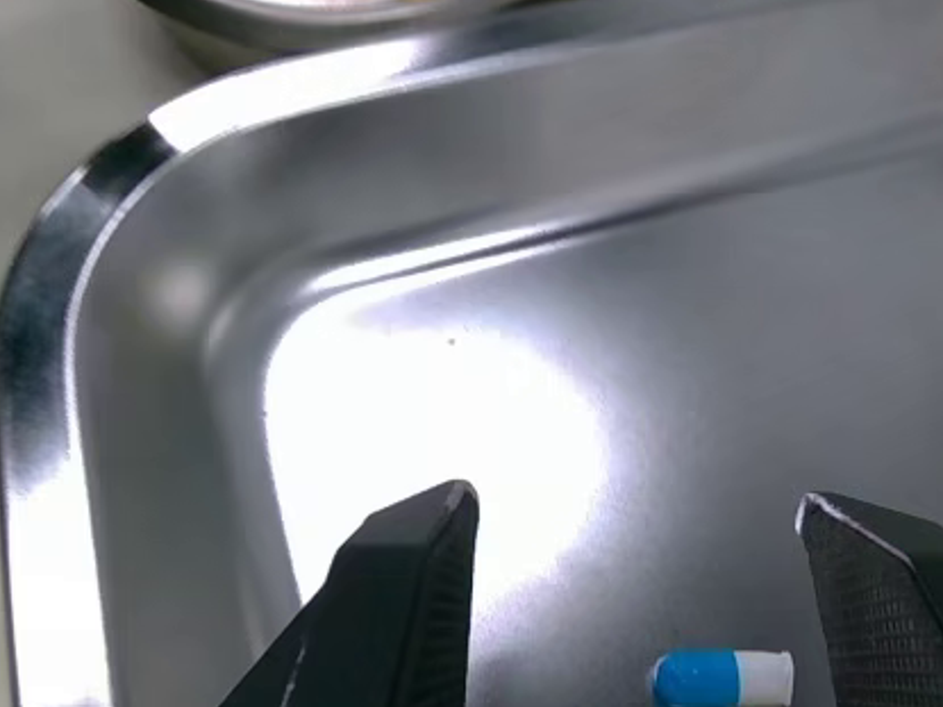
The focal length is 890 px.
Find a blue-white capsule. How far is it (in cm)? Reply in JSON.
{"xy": [723, 680], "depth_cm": 12.1}
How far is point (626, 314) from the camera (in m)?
0.15
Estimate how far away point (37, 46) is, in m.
0.17
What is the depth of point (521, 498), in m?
0.14
